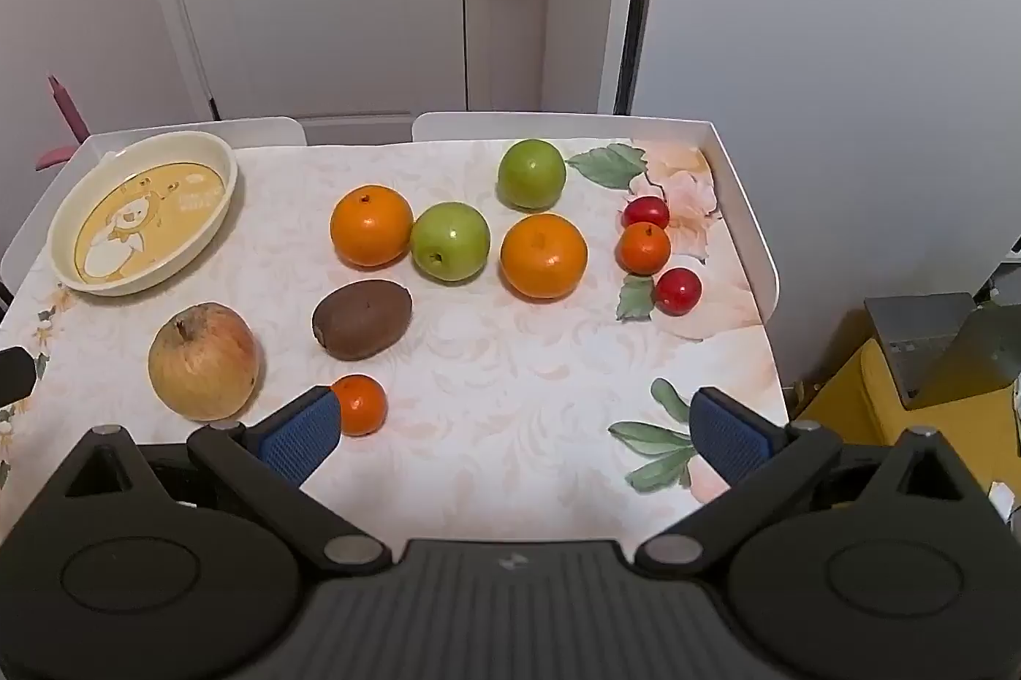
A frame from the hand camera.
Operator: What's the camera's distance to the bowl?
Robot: Approx. 42.3 centimeters.
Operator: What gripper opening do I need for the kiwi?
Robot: Approx. 6.5 centimeters.
